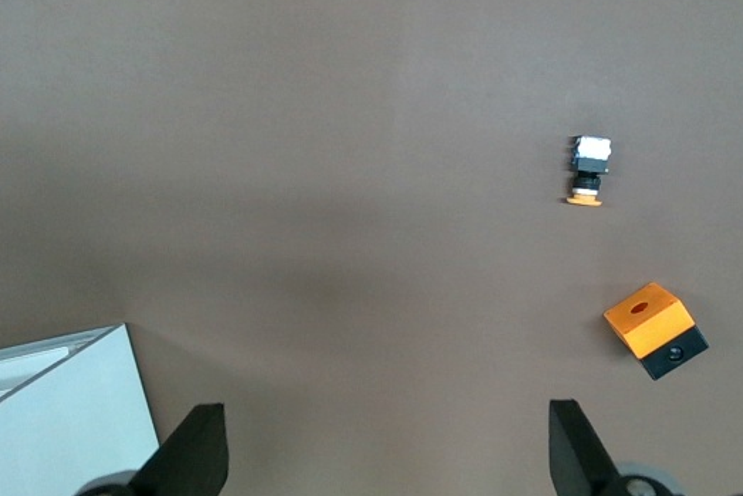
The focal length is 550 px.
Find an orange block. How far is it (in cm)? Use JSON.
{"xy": [652, 316], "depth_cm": 58.7}
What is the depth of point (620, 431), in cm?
68.5
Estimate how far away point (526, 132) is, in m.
0.634
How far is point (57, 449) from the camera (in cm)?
51.9
